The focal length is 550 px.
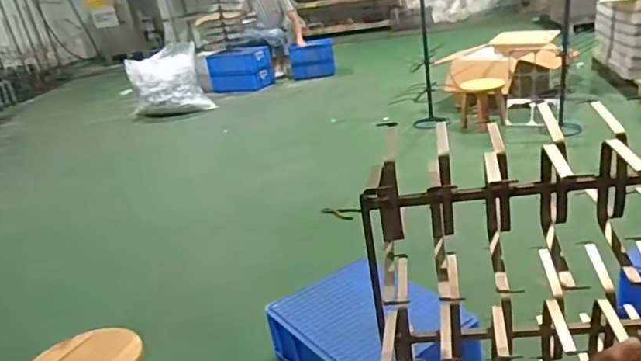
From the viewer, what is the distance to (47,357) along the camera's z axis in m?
1.260

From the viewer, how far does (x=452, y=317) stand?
442 mm

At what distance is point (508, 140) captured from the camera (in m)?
2.729

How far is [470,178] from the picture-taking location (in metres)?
2.585

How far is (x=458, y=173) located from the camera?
2.521 metres

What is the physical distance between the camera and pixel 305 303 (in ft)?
4.605

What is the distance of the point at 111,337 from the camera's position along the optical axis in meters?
1.311
